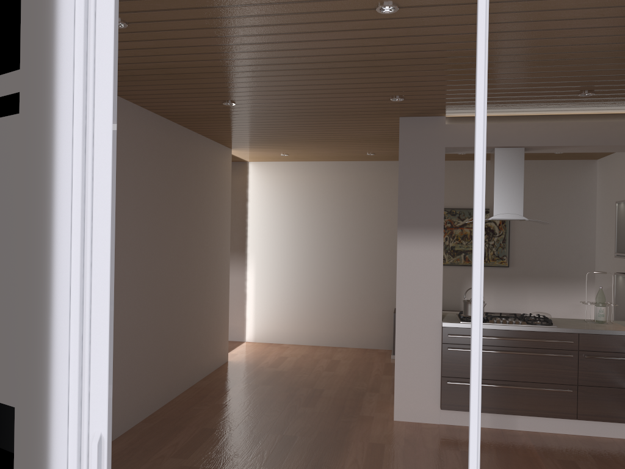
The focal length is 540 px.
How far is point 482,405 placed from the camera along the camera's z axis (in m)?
4.61

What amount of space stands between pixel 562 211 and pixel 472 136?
3338 millimetres

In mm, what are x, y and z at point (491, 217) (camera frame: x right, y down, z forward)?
(1560, -147, 4731)

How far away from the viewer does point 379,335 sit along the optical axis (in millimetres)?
7769

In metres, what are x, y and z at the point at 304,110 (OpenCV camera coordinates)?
(-0.07, -1.06, 4.63)

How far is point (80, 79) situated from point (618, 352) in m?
4.49

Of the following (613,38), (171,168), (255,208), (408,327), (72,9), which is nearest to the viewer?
(72,9)

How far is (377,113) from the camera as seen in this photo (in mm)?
4672

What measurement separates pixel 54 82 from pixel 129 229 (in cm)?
297

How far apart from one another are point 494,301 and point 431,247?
3193mm

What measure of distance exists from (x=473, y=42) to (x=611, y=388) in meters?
3.17

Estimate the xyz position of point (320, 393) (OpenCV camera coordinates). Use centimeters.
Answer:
(8, 164, 559)

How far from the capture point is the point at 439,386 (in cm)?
475

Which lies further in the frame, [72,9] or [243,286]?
[243,286]

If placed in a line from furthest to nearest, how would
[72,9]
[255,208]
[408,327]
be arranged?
[255,208] → [408,327] → [72,9]

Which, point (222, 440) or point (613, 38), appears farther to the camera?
point (222, 440)

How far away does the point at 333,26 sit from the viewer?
2.72 meters

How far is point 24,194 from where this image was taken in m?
1.60

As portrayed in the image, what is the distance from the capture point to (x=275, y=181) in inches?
317

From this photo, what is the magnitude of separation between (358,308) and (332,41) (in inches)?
211

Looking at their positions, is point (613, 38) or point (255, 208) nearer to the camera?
point (613, 38)

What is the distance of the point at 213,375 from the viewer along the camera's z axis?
6194 mm

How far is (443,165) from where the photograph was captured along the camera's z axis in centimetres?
474
